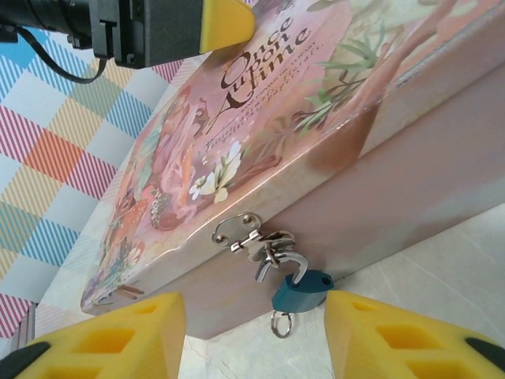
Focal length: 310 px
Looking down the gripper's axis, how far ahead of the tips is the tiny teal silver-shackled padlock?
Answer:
0.041 metres
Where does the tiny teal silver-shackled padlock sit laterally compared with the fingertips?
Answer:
0.023 metres right
